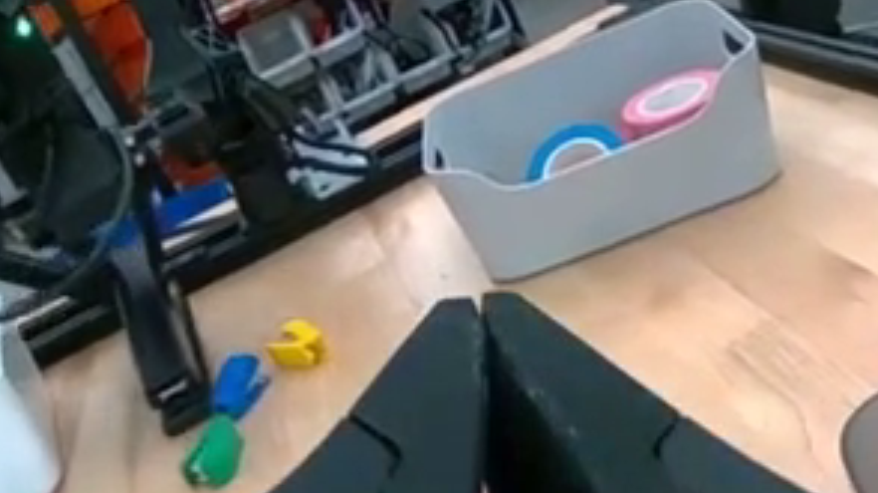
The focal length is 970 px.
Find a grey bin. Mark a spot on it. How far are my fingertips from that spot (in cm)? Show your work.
Where the fingertips would meet: pixel (474, 334), depth ≈ 10.9 cm
Grey bin: pixel (545, 222), depth ≈ 54.2 cm
Forward = object depth - fingertip depth = 54.2 - 10.9 = 43.3 cm
Right of the fingertips ≈ 8.1 cm
Down from the fingertips ≈ 1.1 cm
Straight-line distance = √(forward² + right² + down²) = √(43.3² + 8.1² + 1.1²) = 44.1 cm
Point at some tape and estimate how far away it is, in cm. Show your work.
Location: (577, 144)
Edge pixels: (529, 164), (612, 129)
Size in the image = √((612 - 529)² + (164 - 129)²) = 90 px
Physical size ≈ 5.2 cm
Distance from the camera = focal length × physical size / size in the image = 970 × 5.2 / 90 = 56.0 cm
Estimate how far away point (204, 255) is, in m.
0.772
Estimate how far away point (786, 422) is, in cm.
37.4
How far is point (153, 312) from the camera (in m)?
0.626
